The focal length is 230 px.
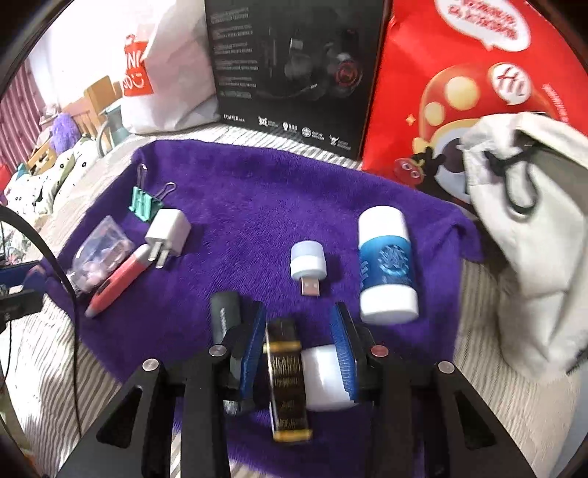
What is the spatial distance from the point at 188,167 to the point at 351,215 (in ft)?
0.572

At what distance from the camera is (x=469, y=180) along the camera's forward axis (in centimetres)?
12.5

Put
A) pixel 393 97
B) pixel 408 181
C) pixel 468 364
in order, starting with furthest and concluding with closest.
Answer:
1. pixel 408 181
2. pixel 393 97
3. pixel 468 364

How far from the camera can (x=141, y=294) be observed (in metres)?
0.147

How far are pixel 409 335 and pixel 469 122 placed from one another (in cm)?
16.8

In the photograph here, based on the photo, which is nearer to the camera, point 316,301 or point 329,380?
point 329,380

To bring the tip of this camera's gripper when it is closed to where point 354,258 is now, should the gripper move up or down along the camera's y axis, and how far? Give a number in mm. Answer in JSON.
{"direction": "up", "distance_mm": 31}

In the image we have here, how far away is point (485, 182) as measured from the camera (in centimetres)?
10.6

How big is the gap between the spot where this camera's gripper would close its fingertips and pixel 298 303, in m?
0.019

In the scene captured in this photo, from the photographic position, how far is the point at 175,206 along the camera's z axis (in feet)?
0.638

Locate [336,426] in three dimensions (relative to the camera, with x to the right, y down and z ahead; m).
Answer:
(0.023, 0.106, 0.104)

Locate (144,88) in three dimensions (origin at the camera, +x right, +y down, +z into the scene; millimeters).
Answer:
(-209, -218, 191)

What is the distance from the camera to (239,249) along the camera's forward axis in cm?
17.0

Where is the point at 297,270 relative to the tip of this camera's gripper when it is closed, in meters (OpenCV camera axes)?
(-0.002, -0.024, 0.012)

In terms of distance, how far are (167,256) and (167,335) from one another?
2.41 inches

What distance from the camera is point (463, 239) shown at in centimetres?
14.2

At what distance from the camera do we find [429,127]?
14.4 centimetres

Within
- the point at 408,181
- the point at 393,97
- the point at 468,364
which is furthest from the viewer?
the point at 408,181

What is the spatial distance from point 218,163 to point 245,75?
0.409 ft

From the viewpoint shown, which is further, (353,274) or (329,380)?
(353,274)

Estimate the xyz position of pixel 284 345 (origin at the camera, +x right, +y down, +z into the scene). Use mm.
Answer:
(-8, 55, 124)

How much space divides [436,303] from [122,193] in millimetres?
308

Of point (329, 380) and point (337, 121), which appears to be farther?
point (337, 121)

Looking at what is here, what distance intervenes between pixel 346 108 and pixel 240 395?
0.787 ft

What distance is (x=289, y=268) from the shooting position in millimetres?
161

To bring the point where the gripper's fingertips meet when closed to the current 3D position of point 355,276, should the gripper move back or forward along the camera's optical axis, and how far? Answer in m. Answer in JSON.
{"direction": "forward", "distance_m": 0.028}

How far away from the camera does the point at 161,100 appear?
220mm
